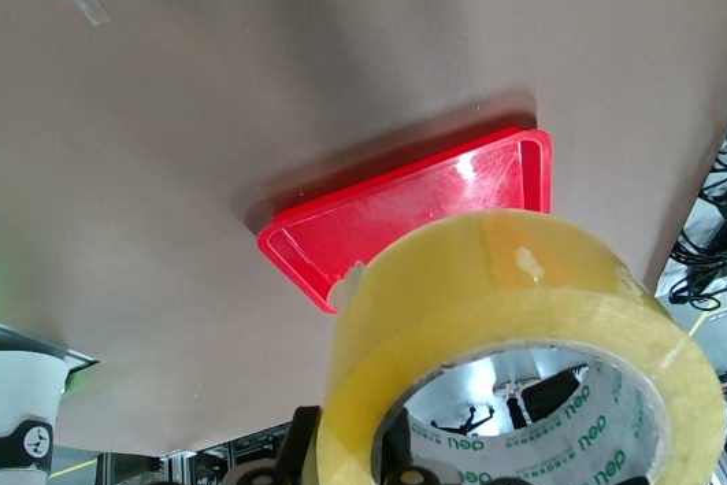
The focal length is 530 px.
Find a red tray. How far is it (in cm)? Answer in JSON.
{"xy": [318, 237], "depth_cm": 62.0}
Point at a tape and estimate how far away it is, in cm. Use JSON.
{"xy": [477, 285], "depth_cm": 12.2}
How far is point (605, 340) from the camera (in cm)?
12.3
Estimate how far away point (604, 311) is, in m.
0.120
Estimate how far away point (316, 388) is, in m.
1.113
